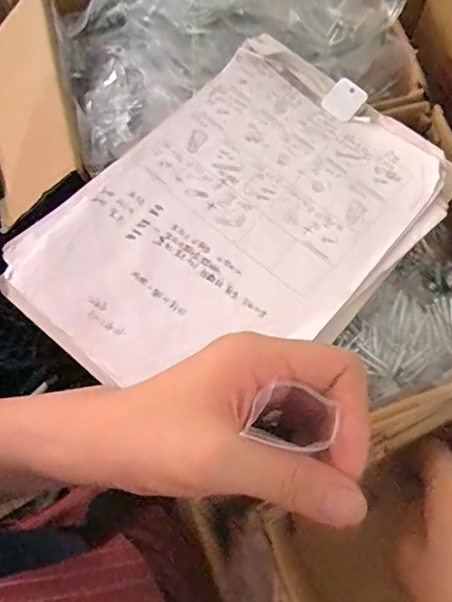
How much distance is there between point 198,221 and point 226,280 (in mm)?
56

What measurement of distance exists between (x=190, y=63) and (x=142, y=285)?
22.0cm

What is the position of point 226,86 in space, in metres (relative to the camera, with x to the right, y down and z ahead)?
(0.000, -0.186, 0.436)

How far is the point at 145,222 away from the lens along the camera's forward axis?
0.402m

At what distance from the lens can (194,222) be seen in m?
0.403

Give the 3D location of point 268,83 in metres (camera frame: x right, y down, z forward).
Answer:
(0.038, -0.189, 0.435)

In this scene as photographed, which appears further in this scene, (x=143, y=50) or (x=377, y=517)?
(x=143, y=50)

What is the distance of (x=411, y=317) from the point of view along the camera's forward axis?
411mm

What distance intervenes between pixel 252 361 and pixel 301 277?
0.613 ft

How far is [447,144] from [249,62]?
0.196 m

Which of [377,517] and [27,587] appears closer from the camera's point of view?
[27,587]

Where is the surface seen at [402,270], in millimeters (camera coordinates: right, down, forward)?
(154, -27, 427)

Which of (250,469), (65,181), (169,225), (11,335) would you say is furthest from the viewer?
(11,335)

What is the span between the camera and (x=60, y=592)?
0.230 m

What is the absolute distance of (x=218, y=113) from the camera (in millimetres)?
430

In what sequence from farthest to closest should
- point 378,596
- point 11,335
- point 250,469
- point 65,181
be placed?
point 11,335 > point 65,181 > point 378,596 > point 250,469

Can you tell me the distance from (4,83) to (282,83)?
0.292 m

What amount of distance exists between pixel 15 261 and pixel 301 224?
22.6cm

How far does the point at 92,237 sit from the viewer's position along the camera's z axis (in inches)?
15.70

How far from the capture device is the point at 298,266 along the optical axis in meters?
0.388

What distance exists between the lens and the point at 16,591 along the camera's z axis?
21.0 centimetres

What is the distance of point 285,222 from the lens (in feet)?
1.307

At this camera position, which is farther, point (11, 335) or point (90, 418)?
point (11, 335)
